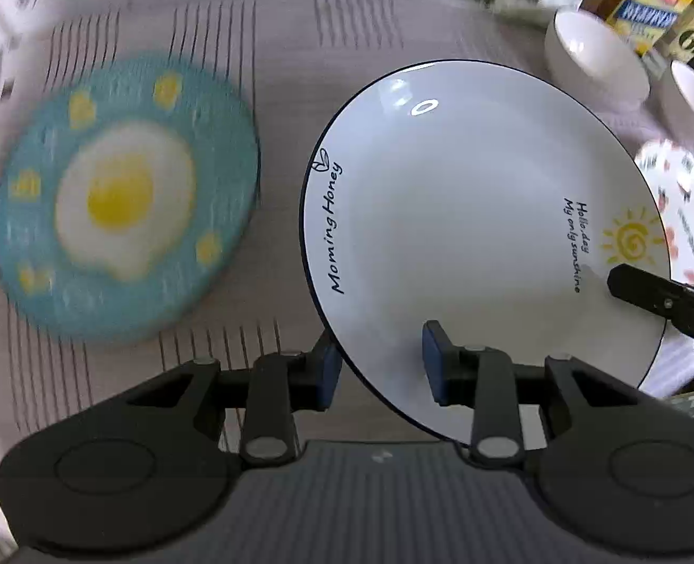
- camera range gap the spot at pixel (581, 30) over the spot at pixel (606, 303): 0.101 meters
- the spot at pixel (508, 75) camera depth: 0.177 meters
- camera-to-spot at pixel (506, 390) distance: 0.079 meters
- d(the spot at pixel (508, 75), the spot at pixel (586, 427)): 0.185 meters
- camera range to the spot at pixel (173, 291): 0.203 meters
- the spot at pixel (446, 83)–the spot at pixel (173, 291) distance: 0.182 meters
